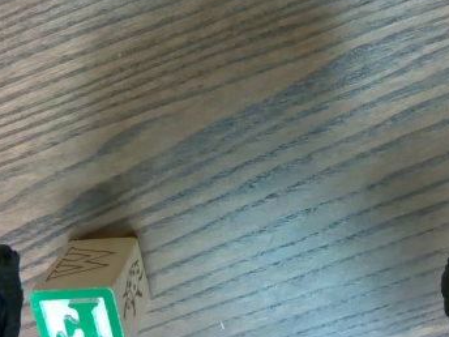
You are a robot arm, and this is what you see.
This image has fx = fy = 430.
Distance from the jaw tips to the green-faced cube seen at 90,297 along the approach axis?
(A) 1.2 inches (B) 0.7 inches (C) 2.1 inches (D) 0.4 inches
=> (A)
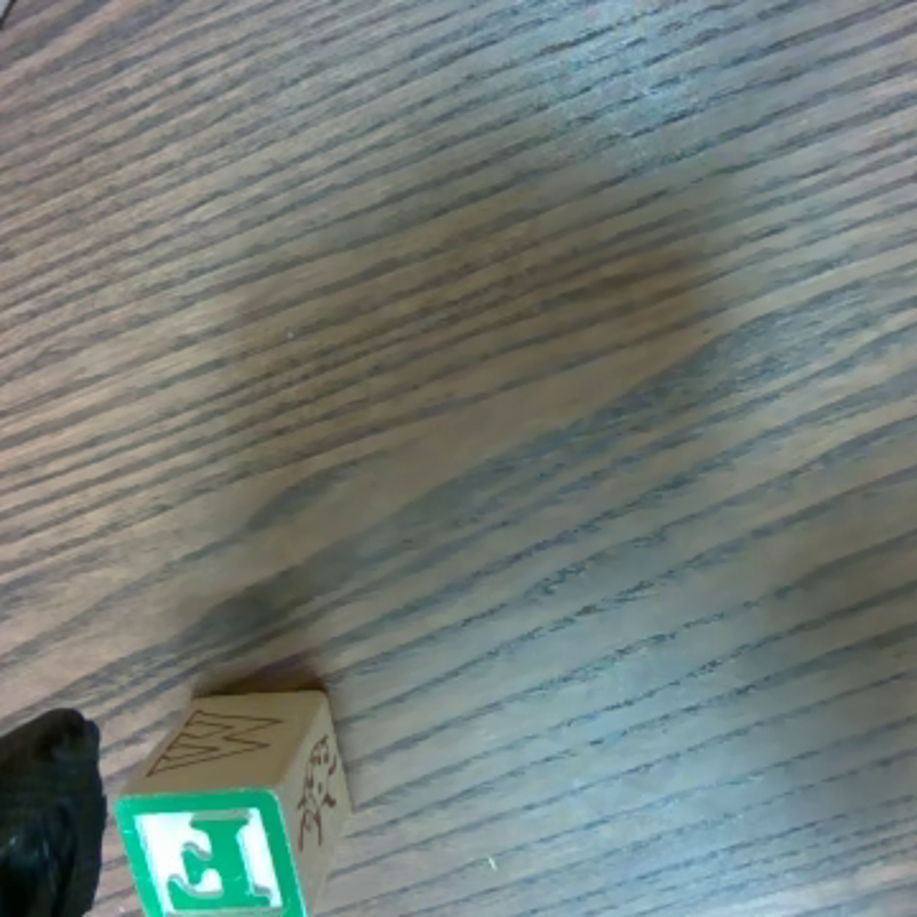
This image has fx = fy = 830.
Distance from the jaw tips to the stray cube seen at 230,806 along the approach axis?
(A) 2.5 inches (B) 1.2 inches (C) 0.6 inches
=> (B)
